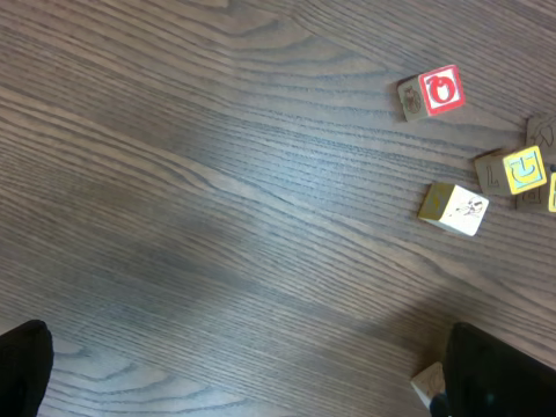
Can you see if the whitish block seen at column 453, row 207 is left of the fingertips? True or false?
False.
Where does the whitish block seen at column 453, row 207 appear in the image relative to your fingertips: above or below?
Above.
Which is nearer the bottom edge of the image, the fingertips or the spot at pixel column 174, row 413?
The spot at pixel column 174, row 413.
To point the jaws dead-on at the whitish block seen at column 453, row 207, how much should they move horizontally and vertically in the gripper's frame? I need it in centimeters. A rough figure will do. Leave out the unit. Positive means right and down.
(15, 5)
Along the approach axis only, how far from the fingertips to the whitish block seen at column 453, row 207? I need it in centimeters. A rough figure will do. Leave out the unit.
17
